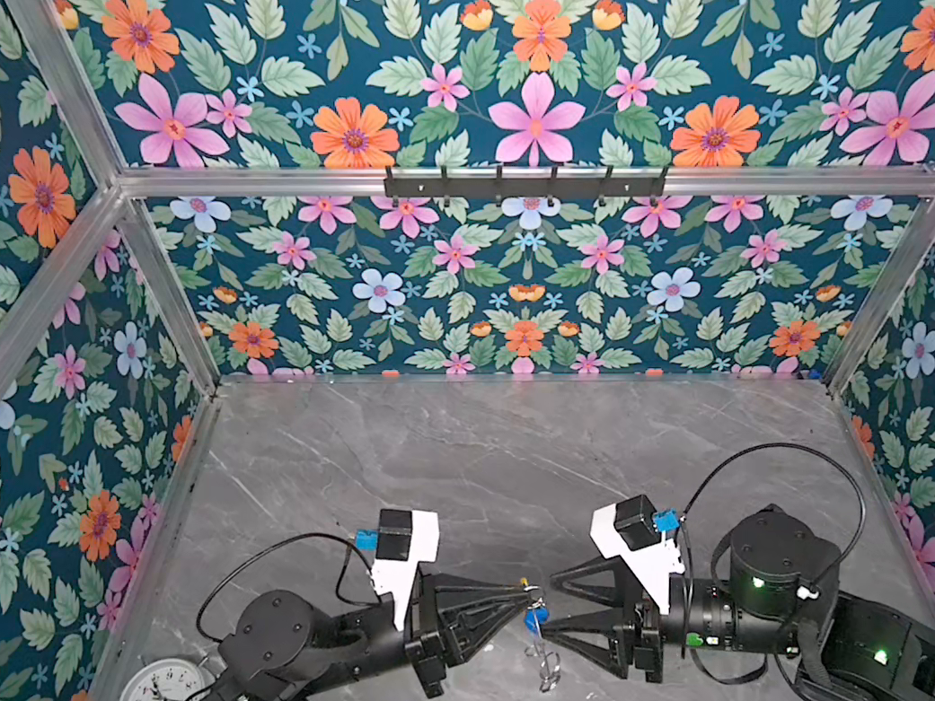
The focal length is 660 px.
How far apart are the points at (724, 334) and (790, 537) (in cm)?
80.6
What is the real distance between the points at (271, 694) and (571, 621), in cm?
23.9
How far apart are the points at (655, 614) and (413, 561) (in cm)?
19.2
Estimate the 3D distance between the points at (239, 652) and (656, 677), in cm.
31.9
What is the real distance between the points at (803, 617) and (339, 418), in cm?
87.3
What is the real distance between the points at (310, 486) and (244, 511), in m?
0.109
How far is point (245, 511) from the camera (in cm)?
105.6
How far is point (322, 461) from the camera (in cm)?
111.7
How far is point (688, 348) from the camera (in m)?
1.228
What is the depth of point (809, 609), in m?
0.464
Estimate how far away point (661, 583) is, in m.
0.542
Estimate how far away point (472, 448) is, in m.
1.133
